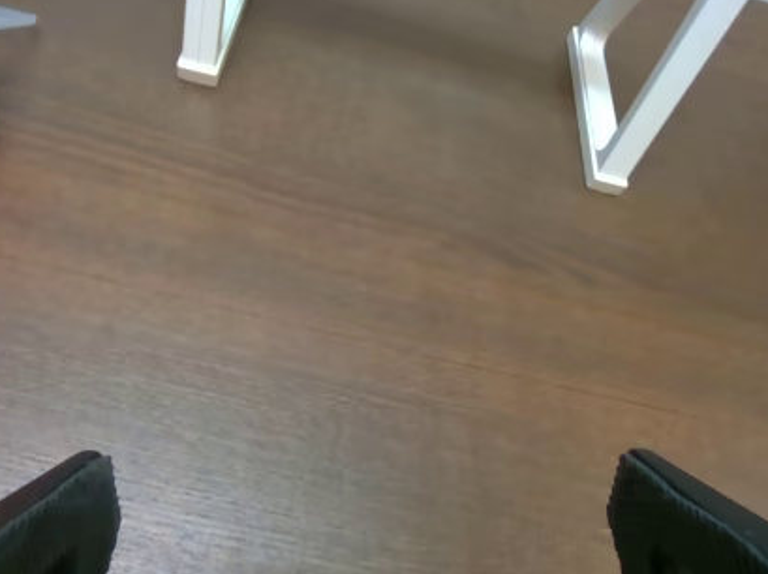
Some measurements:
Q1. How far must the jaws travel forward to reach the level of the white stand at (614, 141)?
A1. Approx. 330 millimeters

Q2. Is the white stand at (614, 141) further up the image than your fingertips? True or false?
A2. True

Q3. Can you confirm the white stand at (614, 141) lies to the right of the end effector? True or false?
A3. True

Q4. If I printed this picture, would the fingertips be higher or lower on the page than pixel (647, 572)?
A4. Higher

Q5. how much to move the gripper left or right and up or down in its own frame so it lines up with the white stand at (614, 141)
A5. Right by 161 millimeters, down by 44 millimeters

